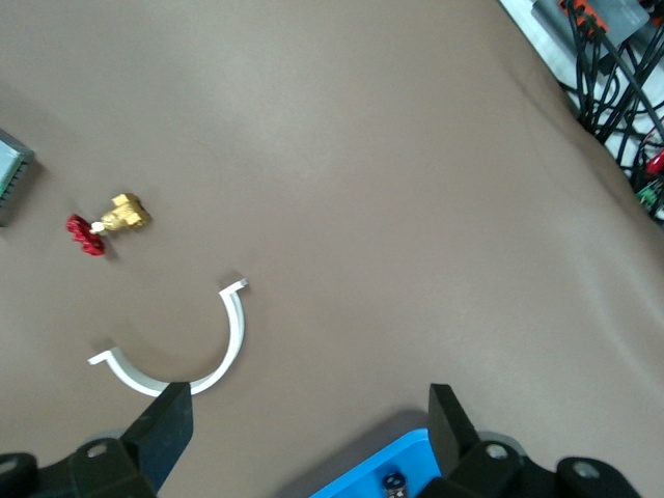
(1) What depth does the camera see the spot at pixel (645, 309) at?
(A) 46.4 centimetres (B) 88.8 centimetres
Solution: (A)
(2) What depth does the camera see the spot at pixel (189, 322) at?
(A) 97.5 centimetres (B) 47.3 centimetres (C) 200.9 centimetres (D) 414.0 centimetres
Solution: (B)
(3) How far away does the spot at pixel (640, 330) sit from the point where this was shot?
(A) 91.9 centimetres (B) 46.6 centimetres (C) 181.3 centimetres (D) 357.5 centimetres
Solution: (B)
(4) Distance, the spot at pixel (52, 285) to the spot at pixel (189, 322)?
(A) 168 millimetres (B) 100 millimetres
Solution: (A)
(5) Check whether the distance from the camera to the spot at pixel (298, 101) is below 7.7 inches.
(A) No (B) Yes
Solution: (A)
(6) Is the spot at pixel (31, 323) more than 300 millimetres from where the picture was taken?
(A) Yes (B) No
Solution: (A)
